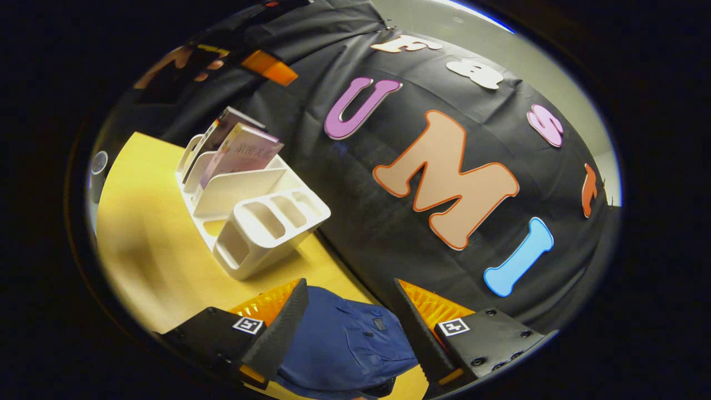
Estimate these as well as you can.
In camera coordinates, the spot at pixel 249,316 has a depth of 0.066 meters.
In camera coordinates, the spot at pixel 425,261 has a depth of 0.479 meters.
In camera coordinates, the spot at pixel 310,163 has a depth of 0.626 meters.
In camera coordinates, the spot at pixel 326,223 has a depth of 0.637 meters.
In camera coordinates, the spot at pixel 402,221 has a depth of 0.507 meters.
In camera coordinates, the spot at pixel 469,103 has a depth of 0.397 meters.
